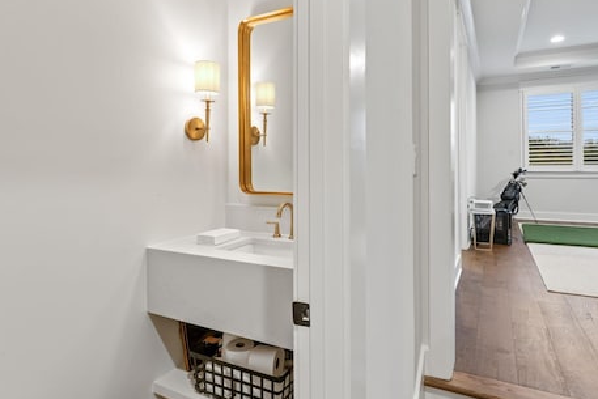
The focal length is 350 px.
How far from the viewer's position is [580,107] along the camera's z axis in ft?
17.7

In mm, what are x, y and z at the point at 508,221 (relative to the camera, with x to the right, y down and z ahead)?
(2630, 274, 4247)

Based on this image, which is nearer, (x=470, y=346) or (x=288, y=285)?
(x=288, y=285)

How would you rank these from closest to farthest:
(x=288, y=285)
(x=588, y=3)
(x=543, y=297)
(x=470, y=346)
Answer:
(x=288, y=285) → (x=470, y=346) → (x=543, y=297) → (x=588, y=3)

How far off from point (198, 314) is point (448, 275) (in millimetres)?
1110

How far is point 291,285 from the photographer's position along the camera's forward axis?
1.33m

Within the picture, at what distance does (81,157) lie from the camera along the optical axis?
144cm

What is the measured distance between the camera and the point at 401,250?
1.17m

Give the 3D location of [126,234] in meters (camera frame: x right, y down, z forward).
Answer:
(-0.74, 0.15, 1.62)

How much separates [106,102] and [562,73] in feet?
22.2

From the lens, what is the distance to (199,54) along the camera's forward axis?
1.93 metres

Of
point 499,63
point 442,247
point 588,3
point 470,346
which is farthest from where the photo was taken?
point 499,63

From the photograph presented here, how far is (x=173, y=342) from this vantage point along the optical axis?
1858 mm

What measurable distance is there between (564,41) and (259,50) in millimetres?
5083

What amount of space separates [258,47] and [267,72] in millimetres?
160

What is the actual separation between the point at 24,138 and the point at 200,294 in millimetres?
838

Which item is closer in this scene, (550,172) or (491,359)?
(491,359)

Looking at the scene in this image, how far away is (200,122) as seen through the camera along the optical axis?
6.32ft

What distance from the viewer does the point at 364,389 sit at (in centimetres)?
79

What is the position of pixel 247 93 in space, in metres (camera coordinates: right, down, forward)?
(-0.29, -0.62, 2.04)

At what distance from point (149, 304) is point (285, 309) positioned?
74cm

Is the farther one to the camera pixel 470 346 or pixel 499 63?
pixel 499 63

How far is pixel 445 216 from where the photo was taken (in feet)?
5.13
